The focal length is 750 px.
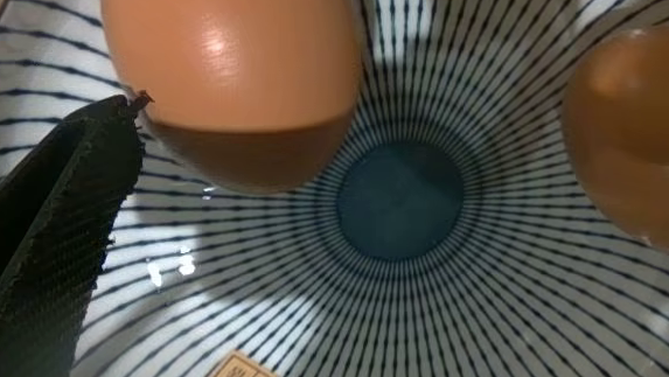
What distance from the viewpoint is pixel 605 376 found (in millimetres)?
187

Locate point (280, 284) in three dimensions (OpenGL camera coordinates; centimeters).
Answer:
(-1.3, -2.2, -18.0)

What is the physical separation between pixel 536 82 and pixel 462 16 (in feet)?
0.08

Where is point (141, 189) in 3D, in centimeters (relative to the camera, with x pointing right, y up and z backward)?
(-4.1, 0.0, -16.4)

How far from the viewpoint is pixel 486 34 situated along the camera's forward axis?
0.560ft

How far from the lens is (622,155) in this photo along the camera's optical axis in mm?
146

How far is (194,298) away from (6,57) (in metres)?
0.07

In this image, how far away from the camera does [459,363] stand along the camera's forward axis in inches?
7.39

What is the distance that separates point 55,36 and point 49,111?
15mm

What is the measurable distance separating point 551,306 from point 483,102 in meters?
0.06

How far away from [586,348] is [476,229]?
4.1cm

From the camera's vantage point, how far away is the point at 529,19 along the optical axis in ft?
0.56

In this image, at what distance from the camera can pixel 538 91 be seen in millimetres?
177

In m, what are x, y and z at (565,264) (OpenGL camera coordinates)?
(0.057, -0.019, -0.187)

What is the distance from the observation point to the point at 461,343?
18.8 cm

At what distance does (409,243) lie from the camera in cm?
18.4

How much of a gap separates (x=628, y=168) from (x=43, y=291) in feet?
0.36

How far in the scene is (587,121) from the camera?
0.492ft
